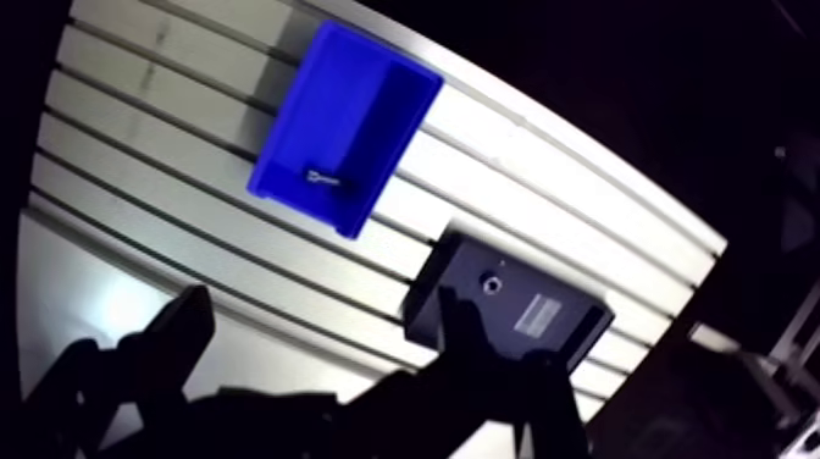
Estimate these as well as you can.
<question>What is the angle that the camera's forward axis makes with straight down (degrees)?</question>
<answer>23 deg</answer>
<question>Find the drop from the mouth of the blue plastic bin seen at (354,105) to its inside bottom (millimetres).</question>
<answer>69 millimetres</answer>
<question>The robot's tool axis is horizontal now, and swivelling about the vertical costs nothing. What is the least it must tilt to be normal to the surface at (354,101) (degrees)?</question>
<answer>88 deg</answer>
